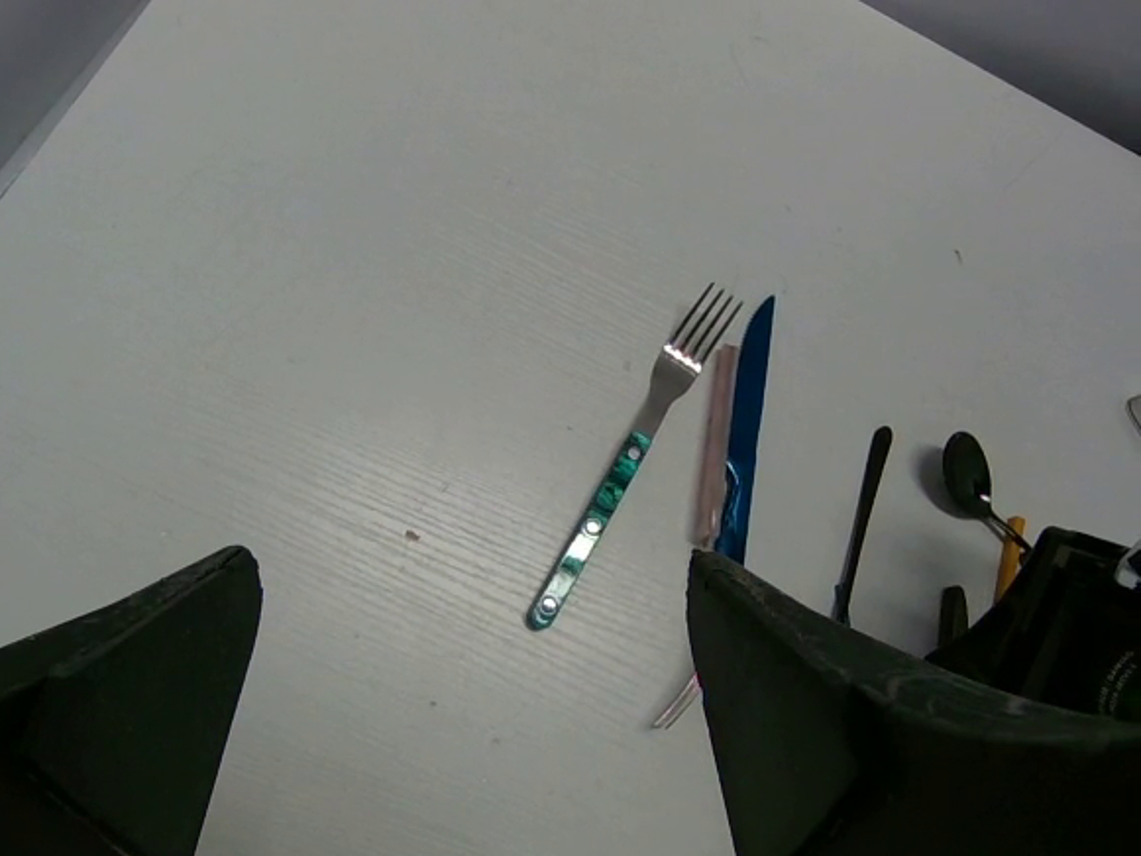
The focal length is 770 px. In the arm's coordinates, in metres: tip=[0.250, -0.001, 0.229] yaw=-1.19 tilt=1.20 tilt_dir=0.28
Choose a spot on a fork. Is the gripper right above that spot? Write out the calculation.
Fork: pixel (680, 362)
Spot straight below the gripper: (366, 653)
Error right in the picture ≈ 0.165 m
Error up in the picture ≈ 0.164 m
Picture right, in the arm's axes = (cos(yaw), sin(yaw)) = (cos(-1.19), sin(-1.19)) = (0.372, -0.928)
Picture up, in the arm's axes = (-sin(yaw), cos(yaw)) = (0.928, 0.372)
Move = error right × picture right + error up × picture up = 0.165 × (0.372, -0.928) + 0.164 × (0.928, 0.372) = (0.214, -0.092) m
Target = tip + move = (0.250, -0.001) + (0.214, -0.092) = (0.464, -0.093) m
Length of the move = √(0.214² + (-0.092)²) = 0.233 m
Lined up (within 0.02 m)? 0.233 ≥ 0.02, so no
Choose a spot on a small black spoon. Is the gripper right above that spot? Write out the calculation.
Small black spoon: pixel (965, 466)
Spot straight below the gripper: (366, 653)
Error right in the picture ≈ 0.327 m
Error up in the picture ≈ 0.109 m
Picture right, in the arm's axes = (cos(yaw), sin(yaw)) = (cos(-1.19), sin(-1.19)) = (0.372, -0.928)
Picture up, in the arm's axes = (-sin(yaw), cos(yaw)) = (0.928, 0.372)
Move = error right × picture right + error up × picture up = 0.327 × (0.372, -0.928) + 0.109 × (0.928, 0.372) = (0.223, -0.263) m
Target = tip + move = (0.250, -0.001) + (0.223, -0.263) = (0.473, -0.264) m
Length of the move = √(0.223² + (-0.263)²) = 0.345 m
Lined up (within 0.02 m)? 0.345 ≥ 0.02, so no
